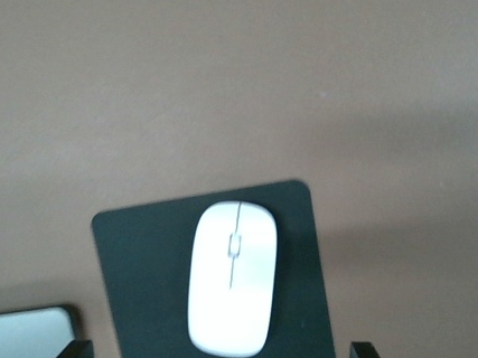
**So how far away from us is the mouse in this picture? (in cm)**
29.6 cm.

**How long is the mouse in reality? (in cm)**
11.3 cm.

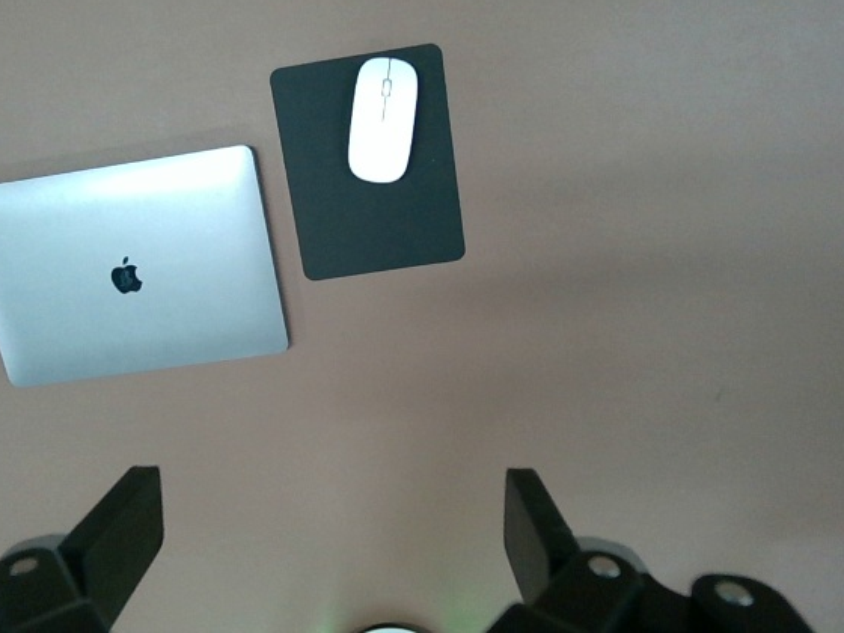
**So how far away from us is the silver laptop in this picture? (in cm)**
59.0 cm.

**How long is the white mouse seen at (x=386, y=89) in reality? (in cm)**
11.2 cm.

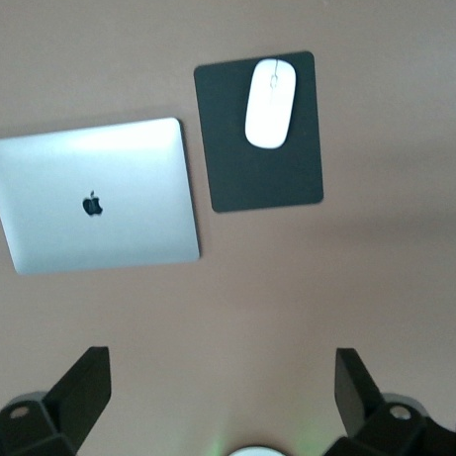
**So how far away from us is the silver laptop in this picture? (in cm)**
57.4 cm.

